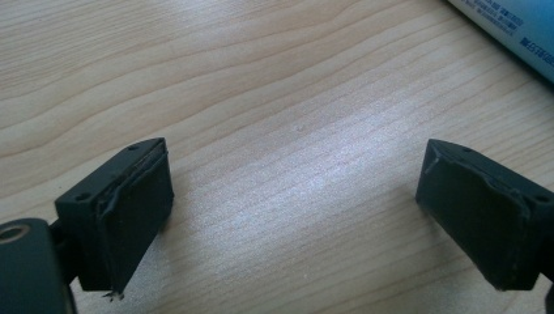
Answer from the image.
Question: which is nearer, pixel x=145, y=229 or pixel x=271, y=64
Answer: pixel x=145, y=229

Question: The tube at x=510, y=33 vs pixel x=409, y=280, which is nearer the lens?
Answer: pixel x=409, y=280

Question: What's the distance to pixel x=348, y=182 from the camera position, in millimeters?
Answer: 108

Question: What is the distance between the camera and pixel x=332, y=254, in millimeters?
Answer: 98

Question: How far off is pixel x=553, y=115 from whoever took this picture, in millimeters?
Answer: 122

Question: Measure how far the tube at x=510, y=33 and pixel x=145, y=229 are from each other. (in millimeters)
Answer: 163

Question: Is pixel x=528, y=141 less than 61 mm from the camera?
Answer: no

